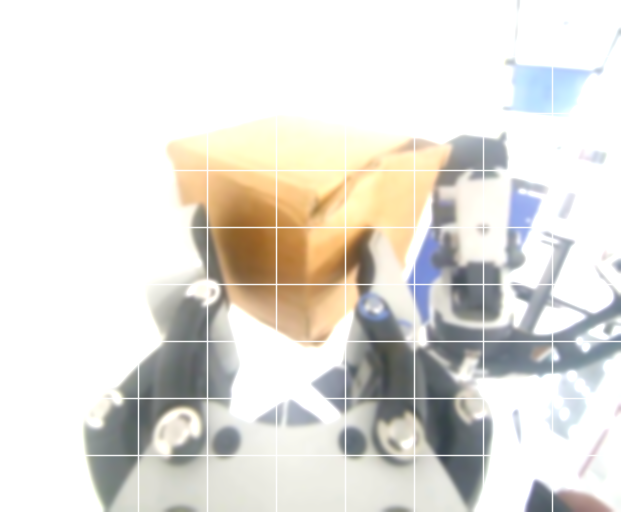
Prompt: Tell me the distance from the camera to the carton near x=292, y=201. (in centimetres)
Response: Close to 9.7 cm.

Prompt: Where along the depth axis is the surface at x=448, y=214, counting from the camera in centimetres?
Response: Somewhere near 22.9 cm.

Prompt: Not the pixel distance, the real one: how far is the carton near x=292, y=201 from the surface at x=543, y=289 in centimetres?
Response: Estimated: 210.4 cm.

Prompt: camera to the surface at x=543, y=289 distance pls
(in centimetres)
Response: Close to 171.8 cm.

